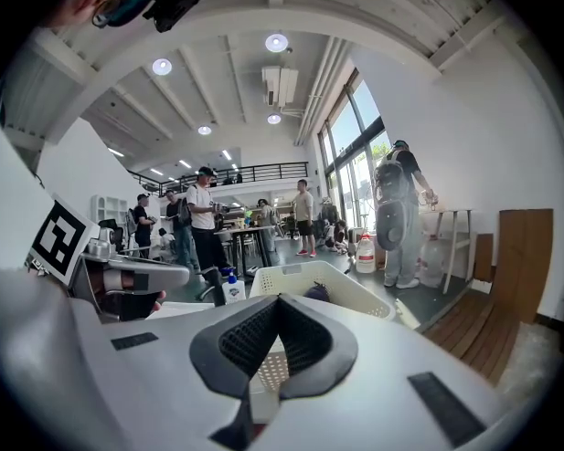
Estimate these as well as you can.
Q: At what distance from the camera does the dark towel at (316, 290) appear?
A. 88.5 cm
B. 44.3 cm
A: B.
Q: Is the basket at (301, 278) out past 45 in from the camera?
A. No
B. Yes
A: A.
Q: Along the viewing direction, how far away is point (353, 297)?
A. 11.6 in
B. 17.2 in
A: A.
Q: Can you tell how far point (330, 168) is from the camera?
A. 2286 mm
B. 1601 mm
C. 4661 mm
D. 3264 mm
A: C.
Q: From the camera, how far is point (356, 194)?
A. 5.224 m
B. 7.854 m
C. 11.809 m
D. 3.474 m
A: D.
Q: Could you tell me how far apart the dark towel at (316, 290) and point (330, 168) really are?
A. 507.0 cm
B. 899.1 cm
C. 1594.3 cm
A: A.
